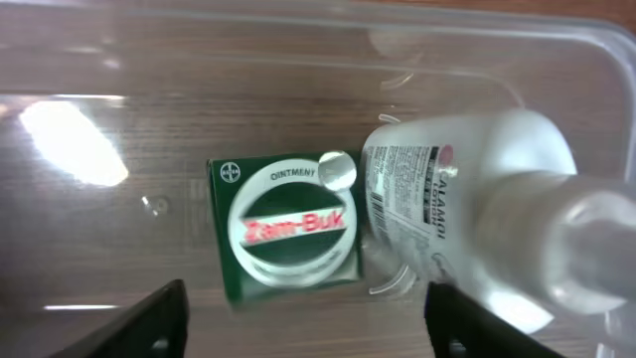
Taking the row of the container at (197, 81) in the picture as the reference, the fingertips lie below it.
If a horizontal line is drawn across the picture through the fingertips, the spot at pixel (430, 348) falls below it.
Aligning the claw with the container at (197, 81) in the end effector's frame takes 61 mm left and 48 mm up.
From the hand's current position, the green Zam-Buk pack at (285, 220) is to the left.
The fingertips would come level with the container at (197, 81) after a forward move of 98 mm.
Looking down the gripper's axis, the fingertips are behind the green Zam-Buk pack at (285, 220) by 54 mm.
